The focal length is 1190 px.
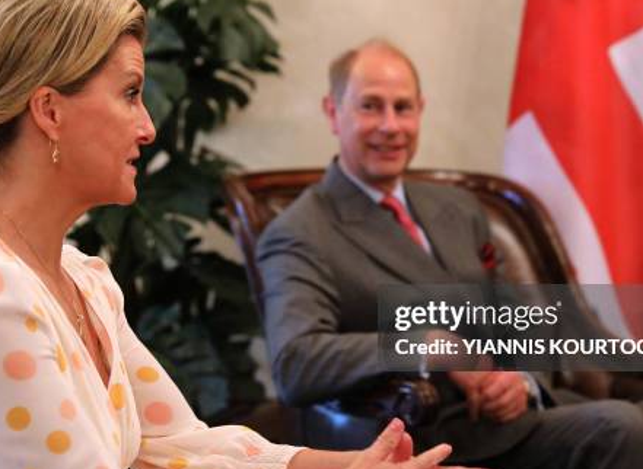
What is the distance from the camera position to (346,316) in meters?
2.88

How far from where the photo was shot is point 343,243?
9.70 feet

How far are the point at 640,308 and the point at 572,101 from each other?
2.57ft

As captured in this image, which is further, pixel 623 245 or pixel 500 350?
pixel 623 245

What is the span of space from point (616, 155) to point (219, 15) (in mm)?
1253

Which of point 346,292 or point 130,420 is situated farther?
point 346,292

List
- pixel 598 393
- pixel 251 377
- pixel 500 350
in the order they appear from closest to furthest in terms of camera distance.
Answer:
pixel 500 350 < pixel 598 393 < pixel 251 377

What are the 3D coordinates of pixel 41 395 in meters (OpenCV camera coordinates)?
(-0.33, 0.19, 1.41)

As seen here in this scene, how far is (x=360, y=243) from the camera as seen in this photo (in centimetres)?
298

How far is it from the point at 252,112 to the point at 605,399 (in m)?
1.75

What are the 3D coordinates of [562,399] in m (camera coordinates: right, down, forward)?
(0.59, 0.40, 2.91)

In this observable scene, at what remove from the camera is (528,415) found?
2707 mm

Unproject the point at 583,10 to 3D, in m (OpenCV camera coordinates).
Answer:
(0.78, -0.67, 3.56)

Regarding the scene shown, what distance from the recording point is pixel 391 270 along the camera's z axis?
2953 mm

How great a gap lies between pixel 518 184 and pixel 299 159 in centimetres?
90

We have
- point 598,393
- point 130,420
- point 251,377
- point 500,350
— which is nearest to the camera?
point 130,420

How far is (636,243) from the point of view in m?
3.54

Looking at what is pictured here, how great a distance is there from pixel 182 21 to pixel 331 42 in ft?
2.07

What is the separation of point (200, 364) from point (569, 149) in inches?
50.5

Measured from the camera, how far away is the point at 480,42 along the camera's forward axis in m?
4.04

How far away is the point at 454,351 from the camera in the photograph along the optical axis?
8.14 feet

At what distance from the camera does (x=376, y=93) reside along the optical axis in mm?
3161

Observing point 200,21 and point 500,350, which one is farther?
point 200,21
